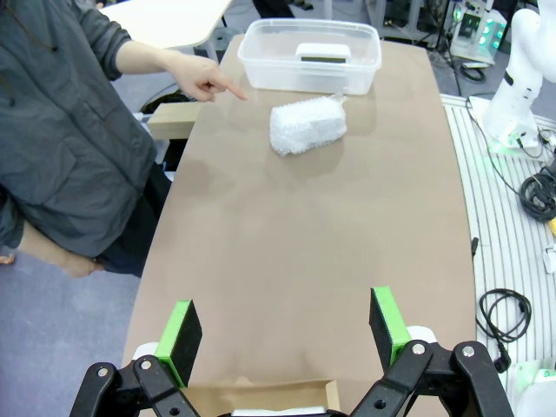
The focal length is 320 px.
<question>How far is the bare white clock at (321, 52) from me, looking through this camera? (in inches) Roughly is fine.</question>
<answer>27 inches</answer>
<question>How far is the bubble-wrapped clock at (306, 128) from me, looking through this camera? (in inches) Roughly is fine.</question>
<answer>23 inches</answer>
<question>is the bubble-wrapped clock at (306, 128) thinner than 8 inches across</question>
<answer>yes</answer>
